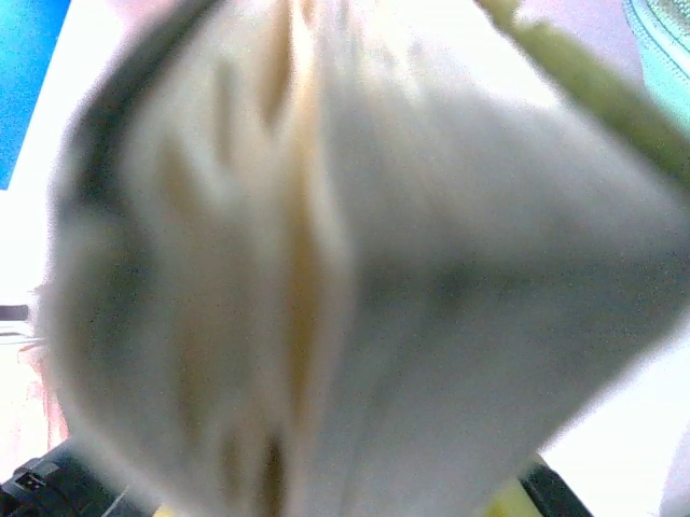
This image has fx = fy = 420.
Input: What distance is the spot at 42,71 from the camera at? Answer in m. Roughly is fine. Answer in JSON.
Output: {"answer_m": 0.48}
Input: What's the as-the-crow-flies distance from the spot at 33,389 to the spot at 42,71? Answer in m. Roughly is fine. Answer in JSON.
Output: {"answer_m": 0.52}
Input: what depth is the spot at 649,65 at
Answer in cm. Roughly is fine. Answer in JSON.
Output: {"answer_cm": 20}
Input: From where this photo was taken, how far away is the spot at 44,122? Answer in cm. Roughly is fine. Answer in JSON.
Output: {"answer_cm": 53}
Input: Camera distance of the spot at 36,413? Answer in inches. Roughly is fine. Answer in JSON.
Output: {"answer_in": 27}
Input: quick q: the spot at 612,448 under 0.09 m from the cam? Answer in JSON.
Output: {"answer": false}
